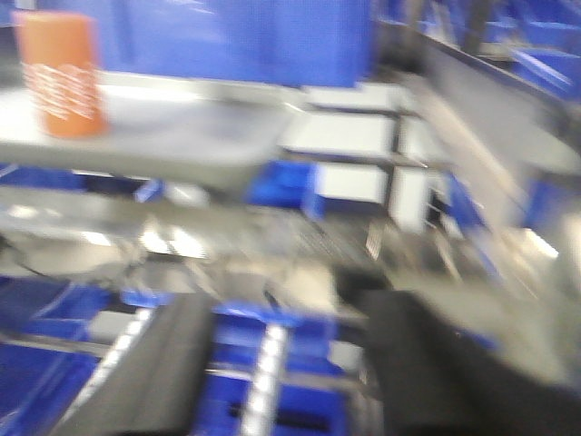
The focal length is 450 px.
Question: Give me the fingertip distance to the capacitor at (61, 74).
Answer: That's about 27.6 cm.

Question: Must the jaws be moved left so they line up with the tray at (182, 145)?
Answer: Yep.

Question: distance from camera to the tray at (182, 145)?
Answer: It's roughly 32.6 cm from the lens.

